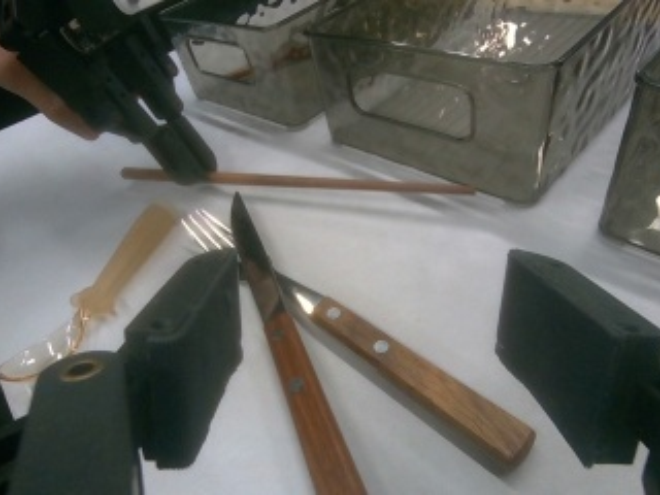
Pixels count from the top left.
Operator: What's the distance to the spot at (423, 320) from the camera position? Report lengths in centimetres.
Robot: Looks like 19.8 cm.
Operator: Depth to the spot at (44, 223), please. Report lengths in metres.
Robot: It's 0.314 m away.
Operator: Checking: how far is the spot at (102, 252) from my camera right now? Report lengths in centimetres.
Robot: About 27.7 cm from the camera.
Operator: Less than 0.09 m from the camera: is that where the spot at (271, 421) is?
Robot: Nope.
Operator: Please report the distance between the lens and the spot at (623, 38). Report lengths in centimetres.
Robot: Estimated at 22.8 cm.
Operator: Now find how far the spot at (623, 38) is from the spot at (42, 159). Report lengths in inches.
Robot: Estimated: 17.0 in.
